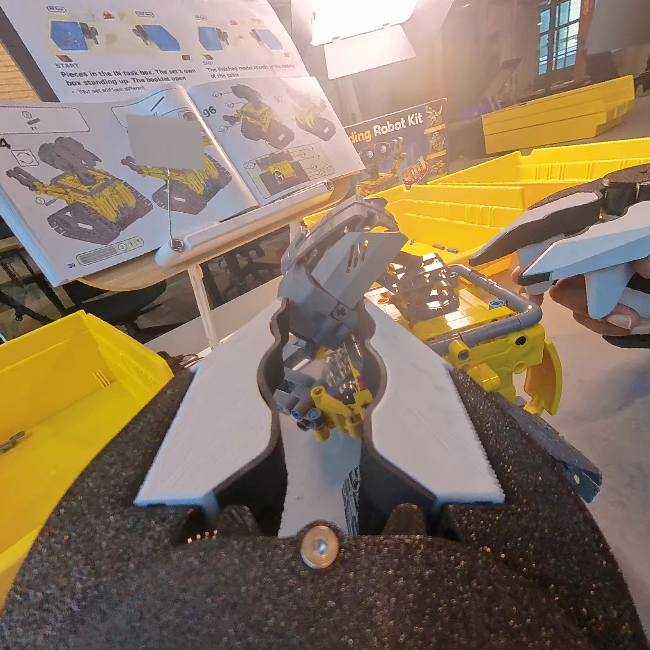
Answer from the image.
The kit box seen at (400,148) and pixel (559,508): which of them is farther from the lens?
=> The kit box seen at (400,148) sits farther back.
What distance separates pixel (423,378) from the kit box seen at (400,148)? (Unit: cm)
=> About 70.2 centimetres apart.
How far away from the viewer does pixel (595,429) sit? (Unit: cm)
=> 21.7 centimetres or so.
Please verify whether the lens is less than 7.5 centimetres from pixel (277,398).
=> no
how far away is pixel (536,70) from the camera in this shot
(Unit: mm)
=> It's 3874 millimetres away.
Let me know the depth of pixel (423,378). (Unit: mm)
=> Estimated at 91 millimetres.
